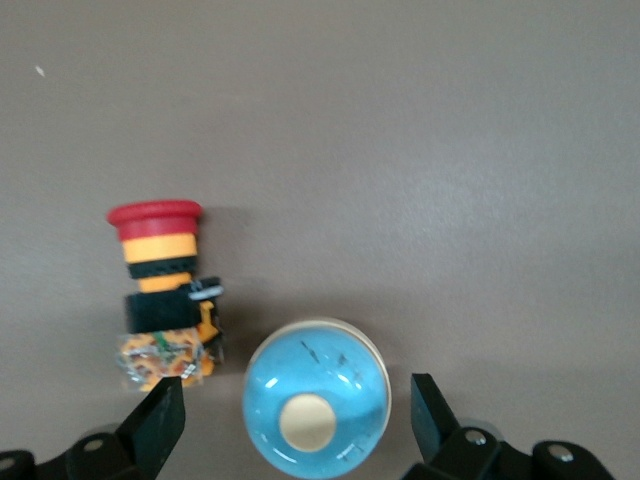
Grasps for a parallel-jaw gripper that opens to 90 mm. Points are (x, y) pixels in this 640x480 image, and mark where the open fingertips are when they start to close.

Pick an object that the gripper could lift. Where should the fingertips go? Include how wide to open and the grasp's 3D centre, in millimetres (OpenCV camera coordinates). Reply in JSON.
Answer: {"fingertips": [[122, 295], [247, 284]], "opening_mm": 60, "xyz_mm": [-63, 22, 177]}

